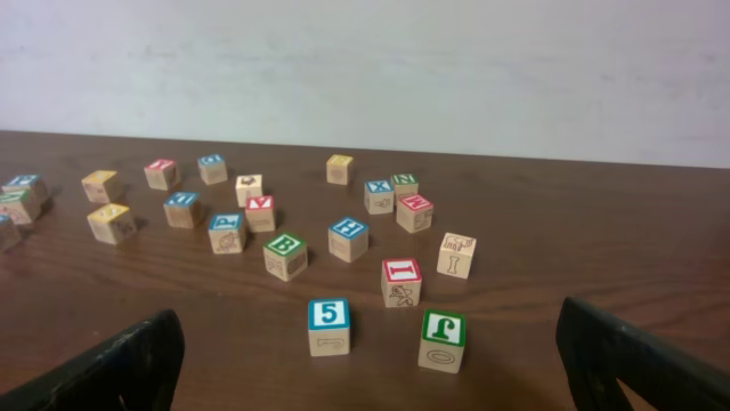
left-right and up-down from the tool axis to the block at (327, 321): 0.025 m to the left and 0.118 m down
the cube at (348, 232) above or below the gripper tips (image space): above
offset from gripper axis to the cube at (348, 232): 0.014 m to the left and 0.106 m down
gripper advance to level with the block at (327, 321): 0.137 m
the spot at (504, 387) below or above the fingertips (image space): below
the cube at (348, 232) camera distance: 0.365 m
